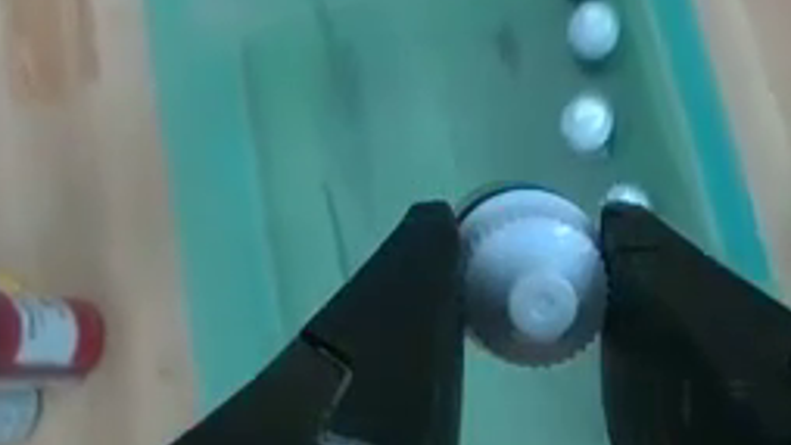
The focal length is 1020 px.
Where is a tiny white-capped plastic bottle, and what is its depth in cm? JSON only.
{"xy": [534, 275], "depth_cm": 9.4}
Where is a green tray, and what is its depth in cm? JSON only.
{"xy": [369, 73], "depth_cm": 41.3}
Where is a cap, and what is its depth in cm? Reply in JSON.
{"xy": [596, 20], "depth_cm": 36.0}
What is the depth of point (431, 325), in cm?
7.6
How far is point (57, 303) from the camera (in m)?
0.386
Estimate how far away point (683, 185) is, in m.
0.377
